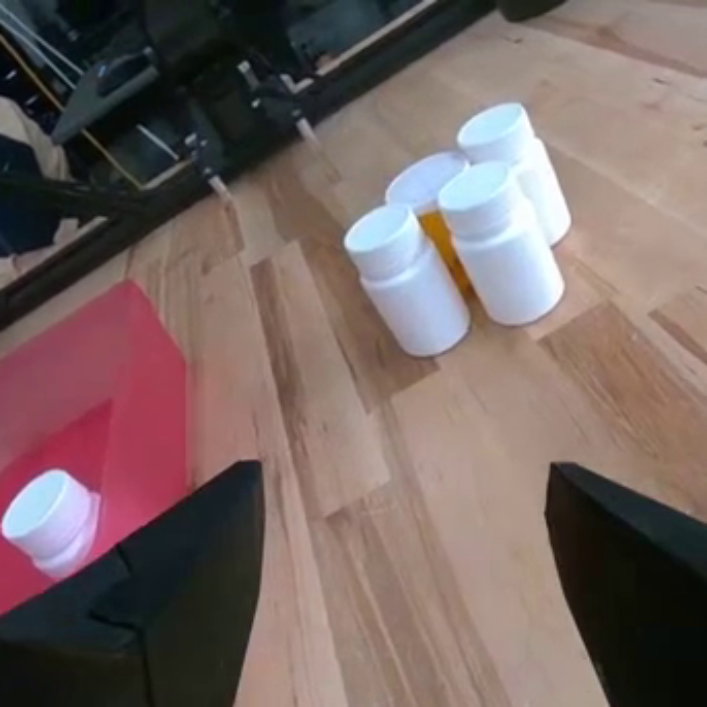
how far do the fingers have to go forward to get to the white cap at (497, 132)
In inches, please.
About 9.8 in.
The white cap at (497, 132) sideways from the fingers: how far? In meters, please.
0.059 m right.
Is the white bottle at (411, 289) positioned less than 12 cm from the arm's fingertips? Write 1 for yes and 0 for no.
0
